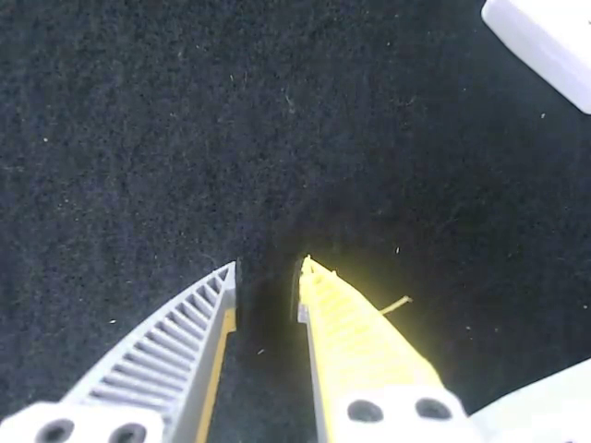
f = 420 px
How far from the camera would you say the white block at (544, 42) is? I'd estimate 12.0 cm.
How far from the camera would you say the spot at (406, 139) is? I'd estimate 13.2 cm.
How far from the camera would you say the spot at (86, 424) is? I'd estimate 6.6 cm.
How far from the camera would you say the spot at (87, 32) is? I'd estimate 13.7 cm.
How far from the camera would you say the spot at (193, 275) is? I'd estimate 13.0 cm.
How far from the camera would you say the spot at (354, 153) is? I'd estimate 13.2 cm.
